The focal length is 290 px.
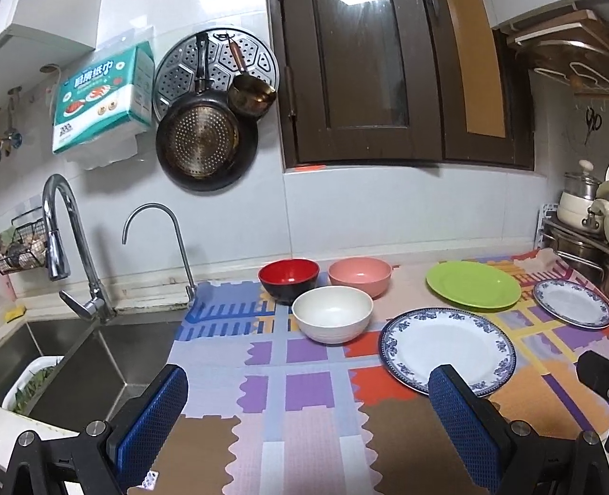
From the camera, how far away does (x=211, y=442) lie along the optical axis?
0.256m

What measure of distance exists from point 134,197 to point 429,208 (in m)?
0.667

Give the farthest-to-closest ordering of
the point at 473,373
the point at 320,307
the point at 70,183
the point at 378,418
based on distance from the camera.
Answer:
the point at 70,183 → the point at 320,307 → the point at 473,373 → the point at 378,418

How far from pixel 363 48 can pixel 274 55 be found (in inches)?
7.93

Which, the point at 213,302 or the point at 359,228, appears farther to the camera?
the point at 359,228

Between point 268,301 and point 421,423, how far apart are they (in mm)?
371

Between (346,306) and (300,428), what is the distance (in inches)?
9.10

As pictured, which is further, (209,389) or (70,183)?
(70,183)

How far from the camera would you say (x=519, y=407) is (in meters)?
0.237

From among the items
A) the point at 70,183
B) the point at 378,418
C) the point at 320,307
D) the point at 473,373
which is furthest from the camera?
the point at 70,183

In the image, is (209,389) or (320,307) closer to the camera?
(209,389)

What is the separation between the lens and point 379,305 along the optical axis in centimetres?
50.4

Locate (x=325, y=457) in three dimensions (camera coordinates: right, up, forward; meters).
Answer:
(0.020, -0.205, 0.233)

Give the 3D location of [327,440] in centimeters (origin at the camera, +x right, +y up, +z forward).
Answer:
(2.4, -19.8, 25.4)

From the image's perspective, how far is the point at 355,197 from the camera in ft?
1.994

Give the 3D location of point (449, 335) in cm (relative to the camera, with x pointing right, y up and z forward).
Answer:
(22.3, -13.0, 39.3)

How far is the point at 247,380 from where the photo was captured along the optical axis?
1.161 ft

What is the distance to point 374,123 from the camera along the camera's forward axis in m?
0.595

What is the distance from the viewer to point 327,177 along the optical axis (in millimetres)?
592

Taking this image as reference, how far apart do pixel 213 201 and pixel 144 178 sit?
173 millimetres

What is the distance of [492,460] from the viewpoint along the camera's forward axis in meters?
0.049

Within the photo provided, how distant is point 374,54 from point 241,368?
66.6 cm

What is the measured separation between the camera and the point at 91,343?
1.672 ft
